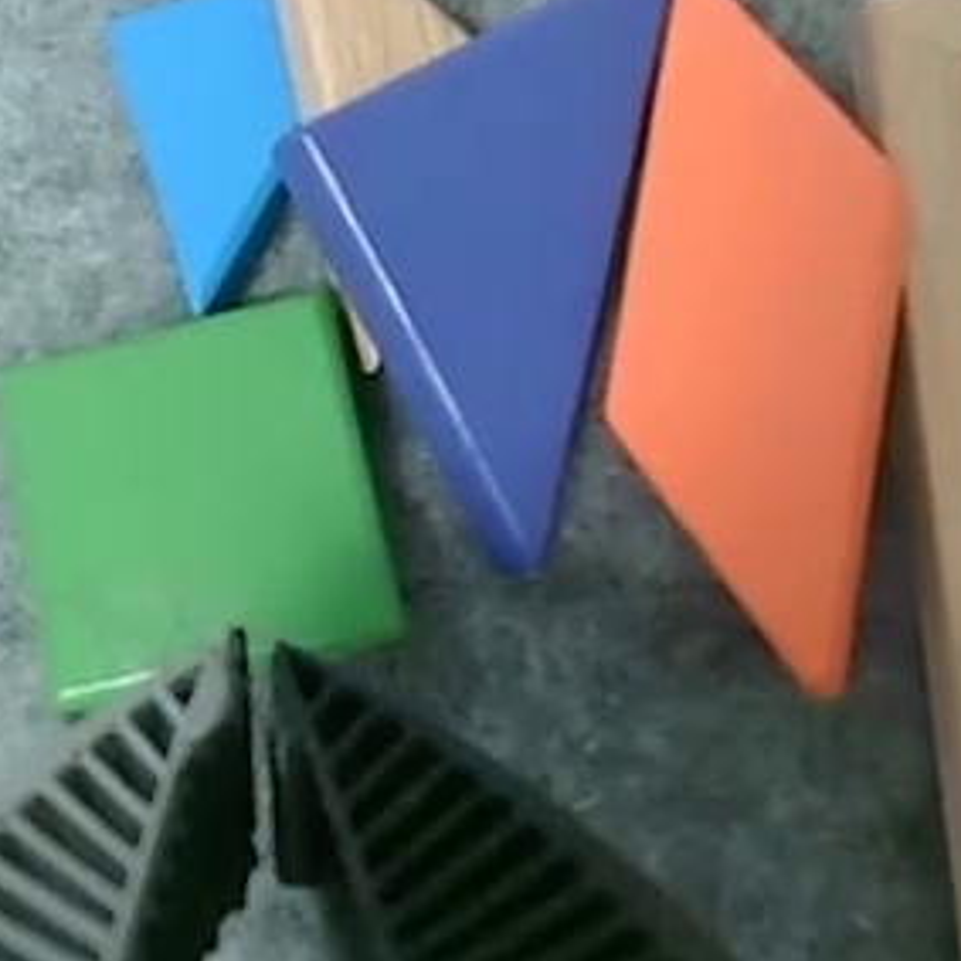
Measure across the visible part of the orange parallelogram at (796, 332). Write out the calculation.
Real span ≈ 2.5 cm
Opposite edges: (620, 309), (893, 346)
Span in pixels = sqrt((893 - 620)^2 + (346 - 309)^2) = 275 px
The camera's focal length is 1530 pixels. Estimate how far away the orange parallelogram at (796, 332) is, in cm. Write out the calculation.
Depth = focal length * real span / span in pixels = 1530 * 2.5 / 275 = 13.9 cm
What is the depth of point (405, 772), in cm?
11.3
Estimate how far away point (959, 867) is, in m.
0.140
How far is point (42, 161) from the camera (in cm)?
16.7
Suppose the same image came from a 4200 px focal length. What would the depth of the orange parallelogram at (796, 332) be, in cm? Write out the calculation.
Depth = focal length * real span / span in pixels = 4200 * 2.5 / 275 = 38.2 cm
